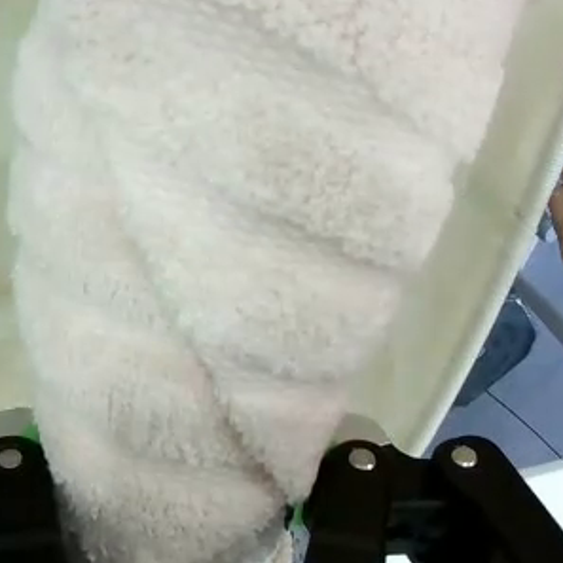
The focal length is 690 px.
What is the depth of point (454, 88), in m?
0.083
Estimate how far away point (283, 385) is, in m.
0.093
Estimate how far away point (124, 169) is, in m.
0.087
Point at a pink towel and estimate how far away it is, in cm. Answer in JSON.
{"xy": [258, 209], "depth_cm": 8.5}
